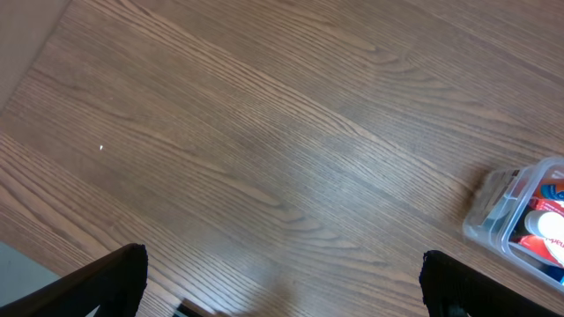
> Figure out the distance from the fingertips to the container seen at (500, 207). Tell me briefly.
37.8cm, roughly.
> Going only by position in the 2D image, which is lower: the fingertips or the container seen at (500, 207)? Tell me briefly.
The fingertips are lower in the 2D image.
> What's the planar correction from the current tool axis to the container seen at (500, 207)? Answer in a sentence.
Shift 27.3cm to the right and 13.8cm down.
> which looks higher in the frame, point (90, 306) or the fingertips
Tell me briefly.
In the frame, the fingertips appear higher than point (90, 306).
